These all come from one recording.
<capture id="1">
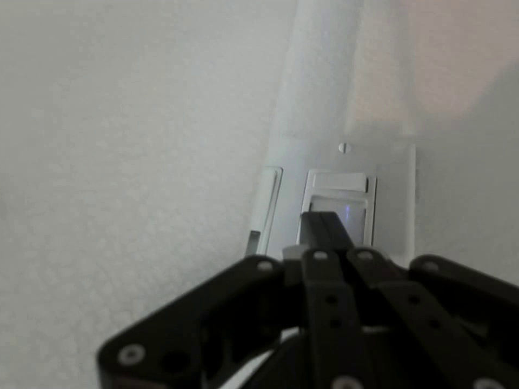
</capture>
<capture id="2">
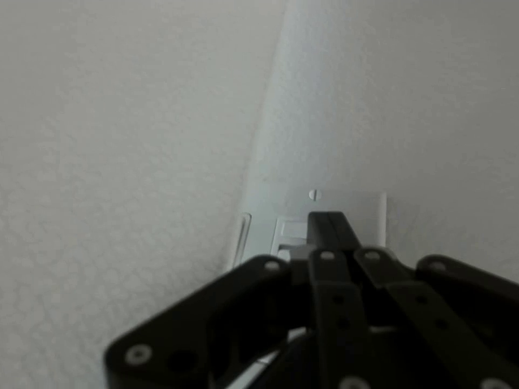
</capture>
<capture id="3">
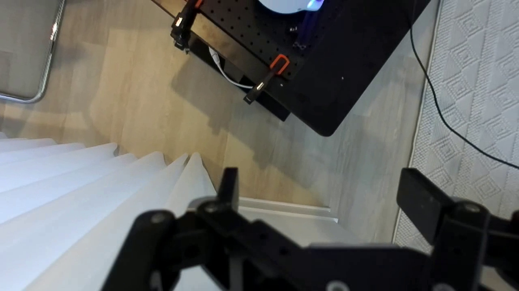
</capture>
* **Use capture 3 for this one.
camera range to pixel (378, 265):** 8.8 cm.
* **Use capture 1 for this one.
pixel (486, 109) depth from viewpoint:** 20.6 cm.
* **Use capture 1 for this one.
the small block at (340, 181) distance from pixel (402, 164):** 3.5 cm.
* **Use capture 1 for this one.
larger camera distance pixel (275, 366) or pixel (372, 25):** Pixel (372, 25).
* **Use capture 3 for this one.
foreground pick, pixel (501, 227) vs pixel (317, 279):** Pixel (317, 279).
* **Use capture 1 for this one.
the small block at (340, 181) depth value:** 19.5 cm.
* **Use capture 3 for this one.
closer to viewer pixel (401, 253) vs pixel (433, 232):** Pixel (401, 253).
